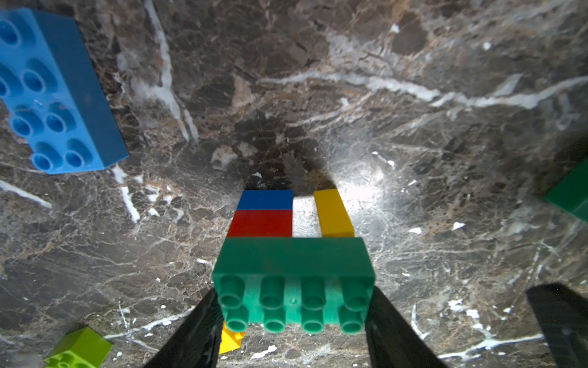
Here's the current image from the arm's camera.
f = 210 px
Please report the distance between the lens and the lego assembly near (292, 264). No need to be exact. around 3in
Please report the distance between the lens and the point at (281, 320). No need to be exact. around 3in
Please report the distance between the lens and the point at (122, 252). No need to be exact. around 6in
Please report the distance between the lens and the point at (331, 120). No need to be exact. around 5in
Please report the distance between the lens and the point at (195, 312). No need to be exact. around 3in
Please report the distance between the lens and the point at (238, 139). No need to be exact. around 5in
